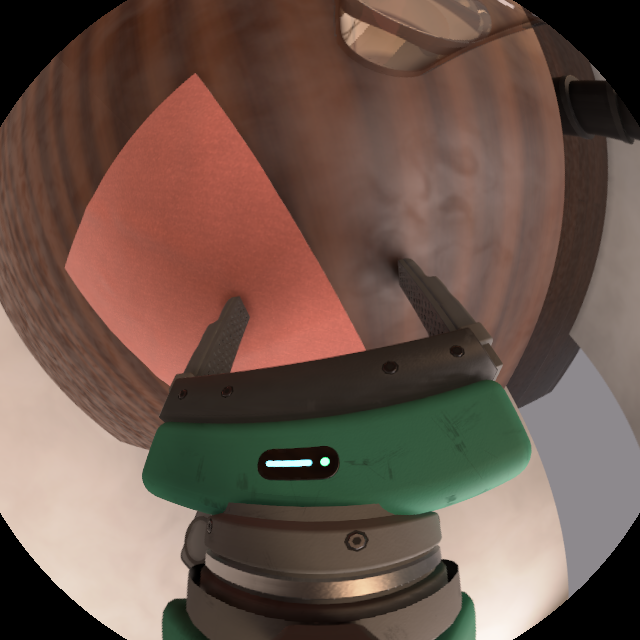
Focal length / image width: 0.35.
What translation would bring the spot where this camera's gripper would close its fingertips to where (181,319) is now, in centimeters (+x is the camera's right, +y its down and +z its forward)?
(-12.0, 2.0, 1.9)

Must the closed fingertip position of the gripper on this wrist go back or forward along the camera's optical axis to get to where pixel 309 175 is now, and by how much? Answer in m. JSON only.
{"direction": "back", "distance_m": 0.042}

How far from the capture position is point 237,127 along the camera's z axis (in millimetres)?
89

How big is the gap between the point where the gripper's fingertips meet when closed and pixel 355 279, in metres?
0.026

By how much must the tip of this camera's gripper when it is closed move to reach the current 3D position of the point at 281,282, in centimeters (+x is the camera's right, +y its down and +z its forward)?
(-2.6, -0.5, 0.0)

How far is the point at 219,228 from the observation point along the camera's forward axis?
0.126m

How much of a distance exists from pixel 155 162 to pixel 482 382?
7.76 inches

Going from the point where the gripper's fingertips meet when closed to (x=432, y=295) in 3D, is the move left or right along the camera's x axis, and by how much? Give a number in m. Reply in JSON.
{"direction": "right", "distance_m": 0.055}

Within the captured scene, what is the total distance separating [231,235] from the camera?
5.11 inches

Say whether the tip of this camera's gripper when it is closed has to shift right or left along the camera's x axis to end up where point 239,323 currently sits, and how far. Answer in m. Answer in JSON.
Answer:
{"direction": "left", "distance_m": 0.053}

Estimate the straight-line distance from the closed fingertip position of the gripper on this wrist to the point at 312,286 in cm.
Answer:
0.5

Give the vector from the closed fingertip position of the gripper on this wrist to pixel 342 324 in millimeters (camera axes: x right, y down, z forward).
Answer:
(18, 24, 22)

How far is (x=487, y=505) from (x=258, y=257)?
138.8cm

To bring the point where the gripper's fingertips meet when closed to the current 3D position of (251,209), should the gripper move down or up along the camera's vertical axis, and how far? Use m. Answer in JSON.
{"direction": "up", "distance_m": 0.045}

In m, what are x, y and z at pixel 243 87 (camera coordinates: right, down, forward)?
(-0.043, -0.131, 0.073)

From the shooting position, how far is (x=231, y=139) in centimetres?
9.2

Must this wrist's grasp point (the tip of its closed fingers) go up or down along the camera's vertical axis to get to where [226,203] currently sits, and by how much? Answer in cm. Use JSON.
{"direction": "up", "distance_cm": 5.0}

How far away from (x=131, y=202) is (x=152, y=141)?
0.047 m

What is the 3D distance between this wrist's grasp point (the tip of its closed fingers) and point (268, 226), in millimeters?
53

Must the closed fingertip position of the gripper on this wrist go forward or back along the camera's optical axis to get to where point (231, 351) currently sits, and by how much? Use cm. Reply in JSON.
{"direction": "back", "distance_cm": 2.5}
